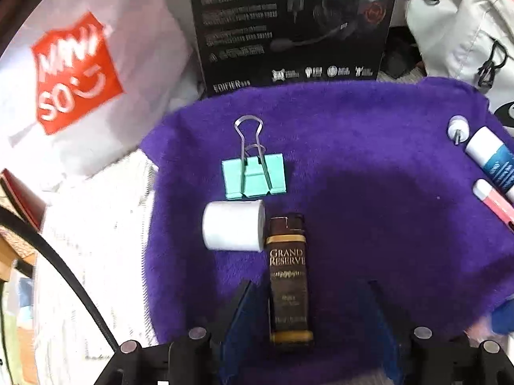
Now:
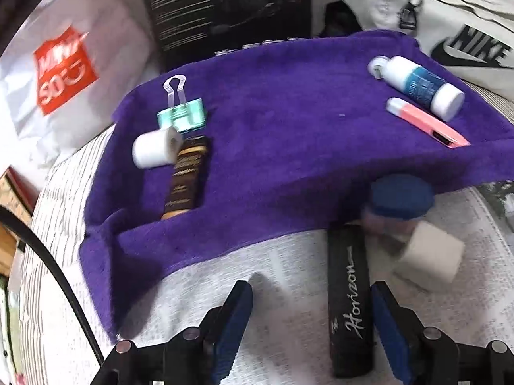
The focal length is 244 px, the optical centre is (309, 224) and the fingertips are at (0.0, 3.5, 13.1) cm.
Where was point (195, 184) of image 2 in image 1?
[306, 296]
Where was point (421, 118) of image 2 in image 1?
[501, 207]
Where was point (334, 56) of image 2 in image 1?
[415, 106]
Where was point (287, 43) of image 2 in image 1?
[372, 83]
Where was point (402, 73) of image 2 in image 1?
[487, 151]
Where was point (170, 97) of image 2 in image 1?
[242, 145]
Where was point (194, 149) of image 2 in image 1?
[293, 237]
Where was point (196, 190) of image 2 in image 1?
[307, 303]
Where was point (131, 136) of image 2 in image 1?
[188, 197]
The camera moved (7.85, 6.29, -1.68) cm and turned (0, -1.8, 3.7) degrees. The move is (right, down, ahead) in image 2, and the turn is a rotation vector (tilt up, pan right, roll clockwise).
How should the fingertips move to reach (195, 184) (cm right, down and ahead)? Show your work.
In image 1: (306, 296)
Lens distortion: too large to triangulate
Depth ~ 14.3 cm
Right of the camera ~ -7.3 cm
Down from the camera ~ -2.6 cm
From the fingertips = (right, down, depth) - fingertips = (-7.3, -2.6, 14.3) - (0.0, 3.5, 13.1) = (-7.3, -6.1, 1.2) cm
Is that point where the fingertips would close? no
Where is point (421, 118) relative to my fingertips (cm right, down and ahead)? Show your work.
In image 1: (501, 207)
Lens distortion: too large to triangulate
Depth ~ 17.3 cm
Right of the camera ~ 9.3 cm
Down from the camera ~ -8.8 cm
From the fingertips = (right, down, depth) - fingertips = (9.3, -8.8, 17.3) - (0.0, 3.5, 13.1) = (9.3, -12.3, 4.2) cm
Is that point where the fingertips would close? no
